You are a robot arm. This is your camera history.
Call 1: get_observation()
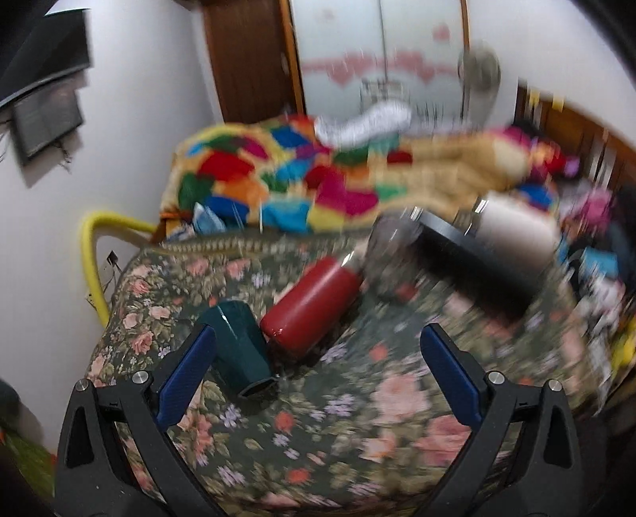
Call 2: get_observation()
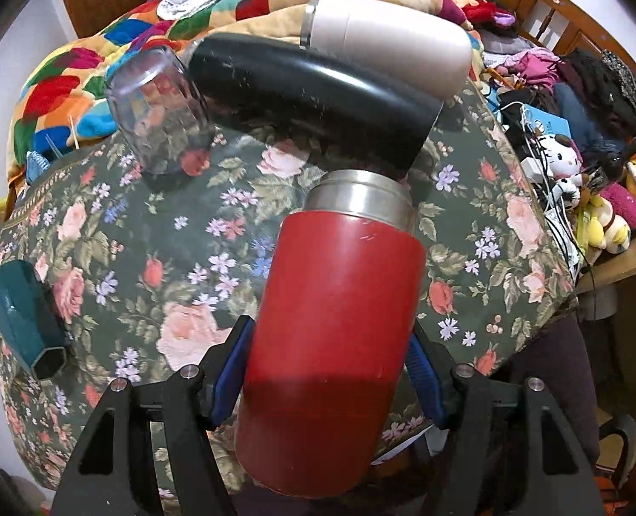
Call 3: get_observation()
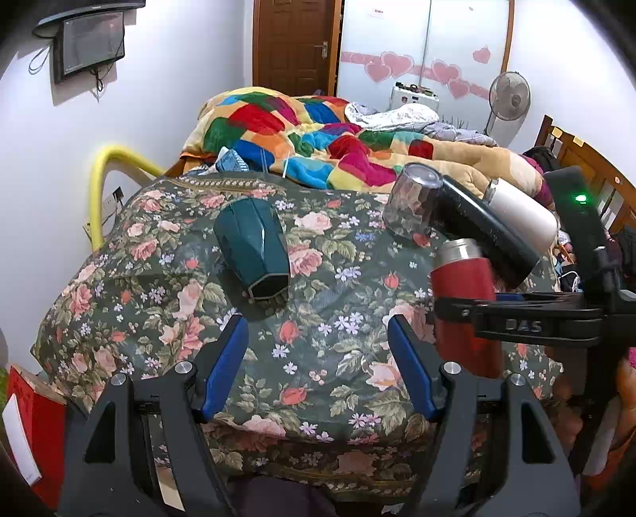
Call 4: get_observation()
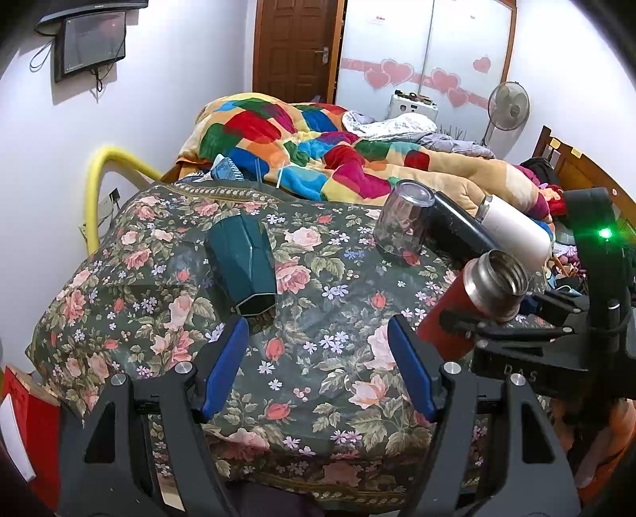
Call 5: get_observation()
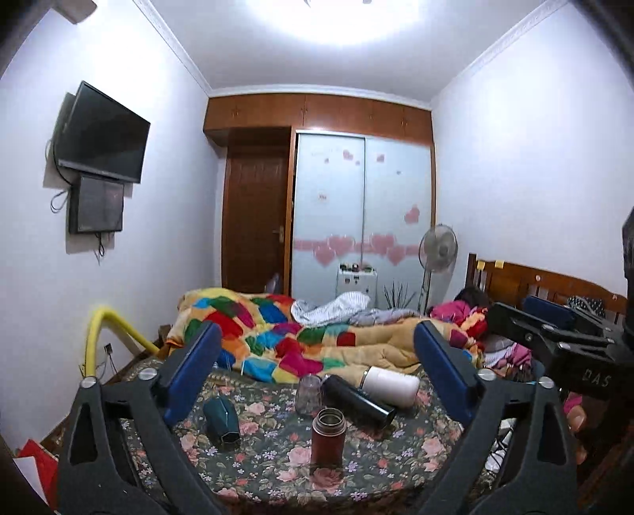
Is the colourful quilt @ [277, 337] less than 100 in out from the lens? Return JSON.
{"result": true}
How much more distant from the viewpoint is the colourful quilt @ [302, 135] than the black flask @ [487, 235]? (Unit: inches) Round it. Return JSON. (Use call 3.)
{"result_in": 20}
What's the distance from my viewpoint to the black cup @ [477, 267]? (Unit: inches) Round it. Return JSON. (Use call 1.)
{"result_in": 10}
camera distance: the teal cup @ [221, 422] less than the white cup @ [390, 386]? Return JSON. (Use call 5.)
{"result": true}
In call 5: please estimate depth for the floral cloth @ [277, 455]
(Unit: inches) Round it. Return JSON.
{"result_in": 14}
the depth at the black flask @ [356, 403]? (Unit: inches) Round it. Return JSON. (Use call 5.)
{"result_in": 18}
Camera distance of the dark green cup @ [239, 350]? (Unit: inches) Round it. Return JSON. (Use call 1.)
{"result_in": 8}
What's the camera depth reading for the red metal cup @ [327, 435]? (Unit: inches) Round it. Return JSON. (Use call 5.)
{"result_in": 13}
